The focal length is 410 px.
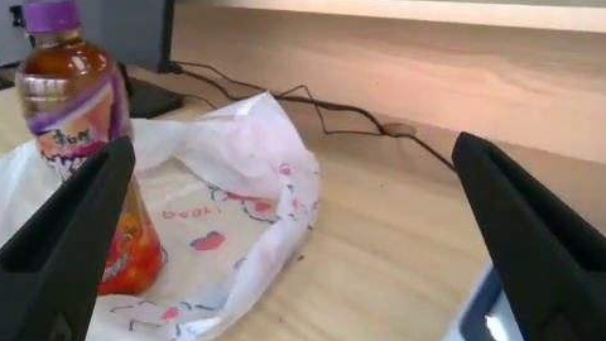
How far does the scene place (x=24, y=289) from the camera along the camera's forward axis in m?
0.066

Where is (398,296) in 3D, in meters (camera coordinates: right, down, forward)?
(0.066, 0.088, 0.297)

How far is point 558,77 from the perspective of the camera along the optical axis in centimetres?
43.0

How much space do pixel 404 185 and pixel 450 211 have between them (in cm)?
5.4

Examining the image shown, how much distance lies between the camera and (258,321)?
0.280 m

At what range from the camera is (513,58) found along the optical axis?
44.7 centimetres

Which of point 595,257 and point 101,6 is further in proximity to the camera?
point 101,6

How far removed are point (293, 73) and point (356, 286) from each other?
0.419 metres

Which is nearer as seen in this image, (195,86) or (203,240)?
(203,240)

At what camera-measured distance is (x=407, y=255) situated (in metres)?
0.331

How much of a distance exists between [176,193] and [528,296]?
1.208ft

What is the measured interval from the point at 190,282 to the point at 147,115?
0.352m

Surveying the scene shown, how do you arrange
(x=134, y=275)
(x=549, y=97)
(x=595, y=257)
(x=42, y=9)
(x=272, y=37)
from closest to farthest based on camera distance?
(x=595, y=257) → (x=42, y=9) → (x=134, y=275) → (x=549, y=97) → (x=272, y=37)

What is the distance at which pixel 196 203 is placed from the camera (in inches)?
15.78

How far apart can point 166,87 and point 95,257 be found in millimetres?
646

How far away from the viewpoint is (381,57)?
54.0 cm

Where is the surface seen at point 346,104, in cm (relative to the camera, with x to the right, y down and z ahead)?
(6.1, -9.7, 61.2)

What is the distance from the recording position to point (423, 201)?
0.391 metres

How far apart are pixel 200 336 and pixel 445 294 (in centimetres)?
17.0

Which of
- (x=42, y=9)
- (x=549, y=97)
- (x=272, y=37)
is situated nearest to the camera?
(x=42, y=9)

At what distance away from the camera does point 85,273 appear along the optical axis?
84 millimetres

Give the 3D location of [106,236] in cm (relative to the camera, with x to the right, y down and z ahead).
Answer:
(-4.8, 1.6, 9.7)

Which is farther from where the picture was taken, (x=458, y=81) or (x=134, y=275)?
(x=458, y=81)
